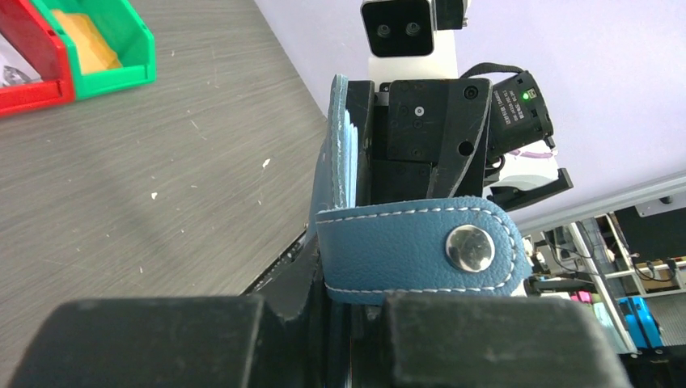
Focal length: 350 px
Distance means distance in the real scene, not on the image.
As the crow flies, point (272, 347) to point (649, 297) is 5664mm.
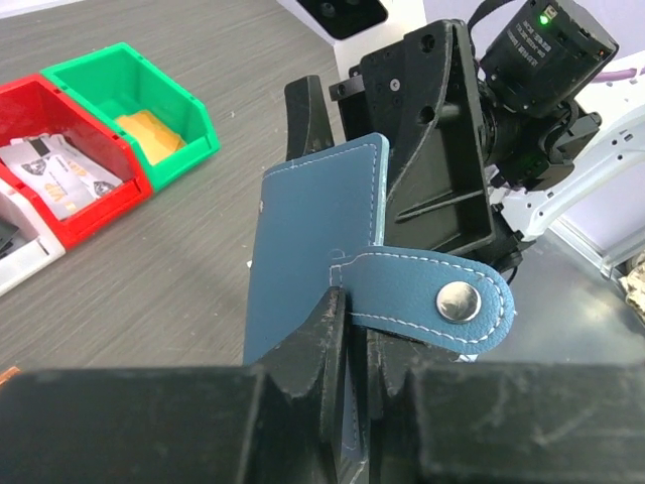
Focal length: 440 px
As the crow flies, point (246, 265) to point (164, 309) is 113mm.
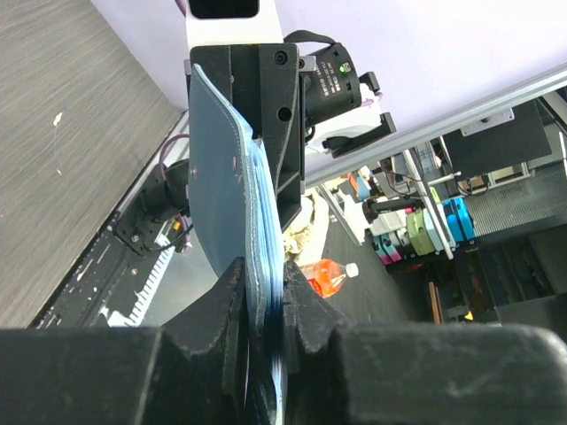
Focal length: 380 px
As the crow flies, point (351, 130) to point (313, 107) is 244mm.
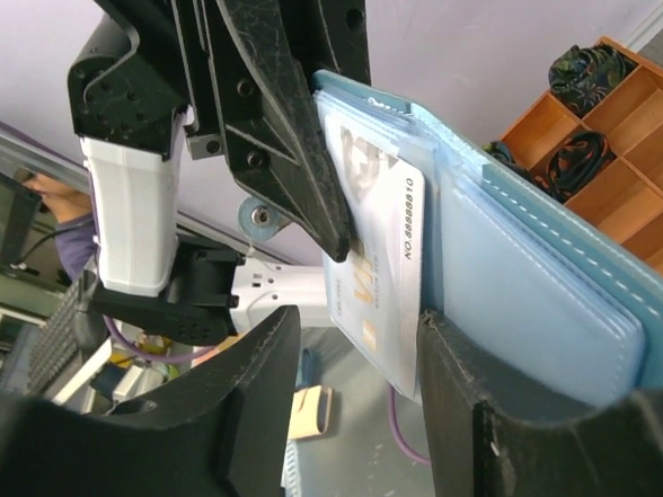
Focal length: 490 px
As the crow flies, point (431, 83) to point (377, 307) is 590mm.
